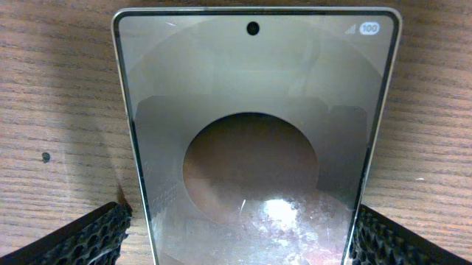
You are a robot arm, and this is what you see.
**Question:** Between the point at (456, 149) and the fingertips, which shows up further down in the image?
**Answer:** the fingertips

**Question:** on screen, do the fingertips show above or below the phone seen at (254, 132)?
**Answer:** below

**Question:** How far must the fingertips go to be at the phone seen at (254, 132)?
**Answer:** 1.4 in

